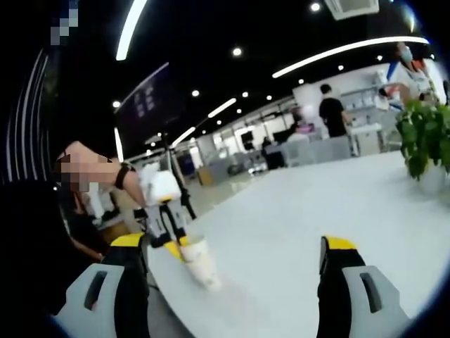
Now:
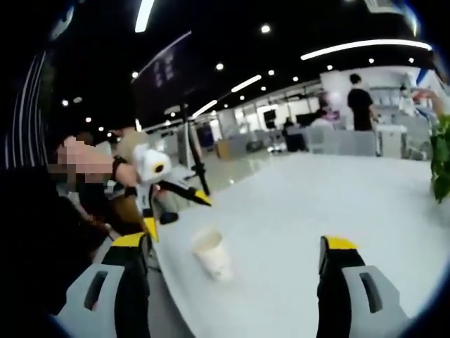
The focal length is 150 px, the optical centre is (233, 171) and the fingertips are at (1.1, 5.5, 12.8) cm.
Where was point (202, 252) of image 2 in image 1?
[191, 262]
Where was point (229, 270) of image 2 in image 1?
[220, 280]
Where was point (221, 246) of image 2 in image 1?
[209, 255]
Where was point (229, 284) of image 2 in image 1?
[221, 292]
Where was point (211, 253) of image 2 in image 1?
[200, 262]
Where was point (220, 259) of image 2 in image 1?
[208, 267]
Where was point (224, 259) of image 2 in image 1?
[213, 268]
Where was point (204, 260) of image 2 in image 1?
[194, 269]
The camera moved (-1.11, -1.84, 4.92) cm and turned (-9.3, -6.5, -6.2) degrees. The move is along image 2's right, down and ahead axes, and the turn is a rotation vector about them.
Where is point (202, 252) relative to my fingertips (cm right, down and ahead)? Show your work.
In image 1: (191, 262)
Lens distortion: too large to triangulate
Depth by eye ~ 25.0 cm
Right of the camera ~ -5.9 cm
Down from the camera ~ 15.4 cm
Offset = (right, down, depth) - fingertips = (-5.9, 15.4, 25.0) - (1.1, 5.5, 12.8) = (-7.0, 9.9, 12.2) cm
Is that point where the fingertips would close? no
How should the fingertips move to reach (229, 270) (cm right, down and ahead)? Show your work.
In image 1: (220, 280)
Lens distortion: too large to triangulate
Depth by eye ~ 28.3 cm
Right of the camera ~ -0.8 cm
Down from the camera ~ 22.3 cm
Offset = (right, down, depth) - fingertips = (-0.8, 22.3, 28.3) - (1.1, 5.5, 12.8) = (-1.9, 16.8, 15.5) cm
Is that point where the fingertips would close? no
